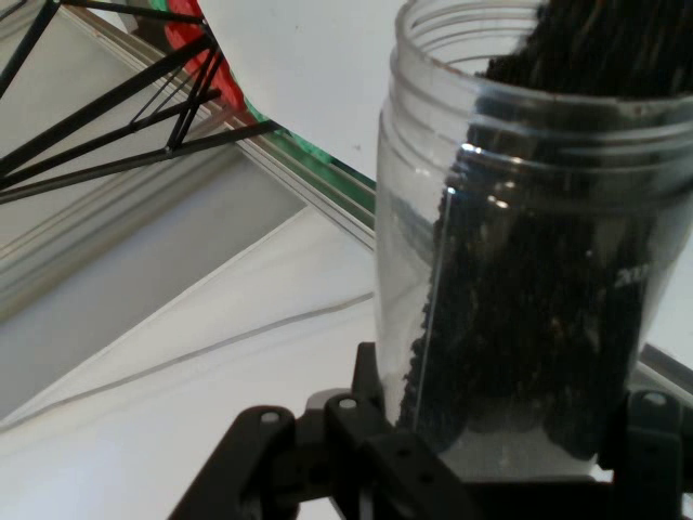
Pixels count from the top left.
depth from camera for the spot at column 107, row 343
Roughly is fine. Around 0.93 m.
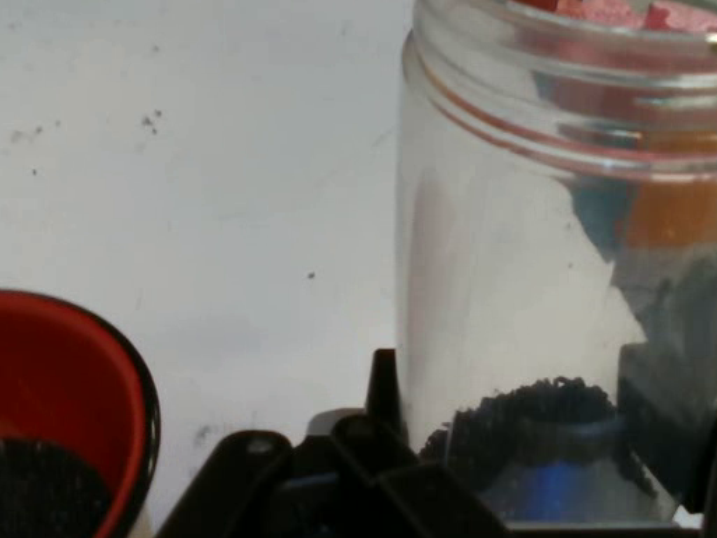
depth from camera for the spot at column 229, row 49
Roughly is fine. Around 0.55 m.
